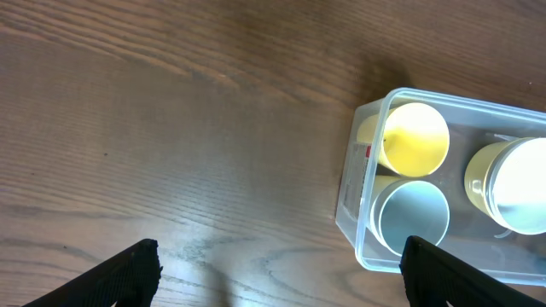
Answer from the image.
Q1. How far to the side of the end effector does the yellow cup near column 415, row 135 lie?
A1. Right 16.4 cm

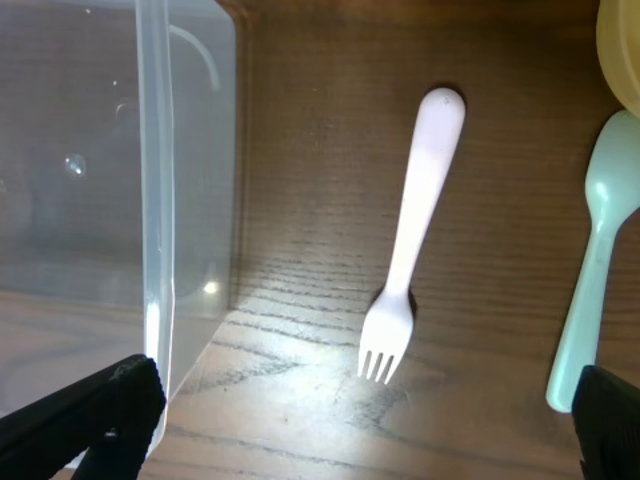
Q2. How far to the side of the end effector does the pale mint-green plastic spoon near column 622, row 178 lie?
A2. Right 12.2 cm

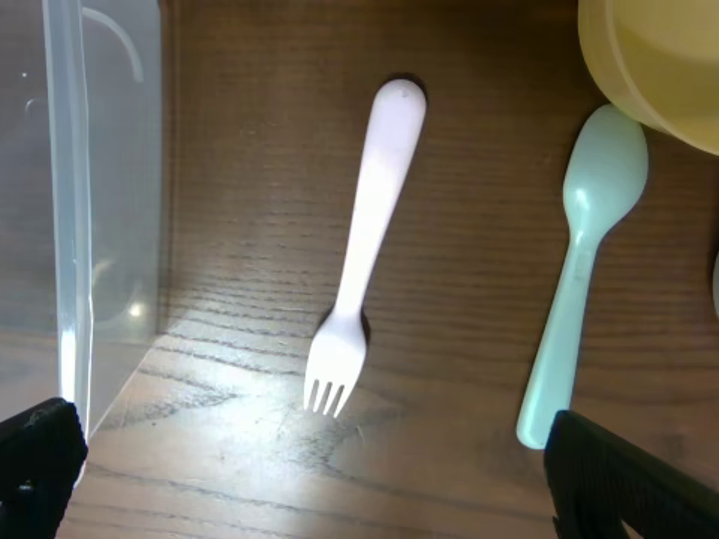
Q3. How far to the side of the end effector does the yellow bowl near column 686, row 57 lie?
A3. Right 15.1 cm

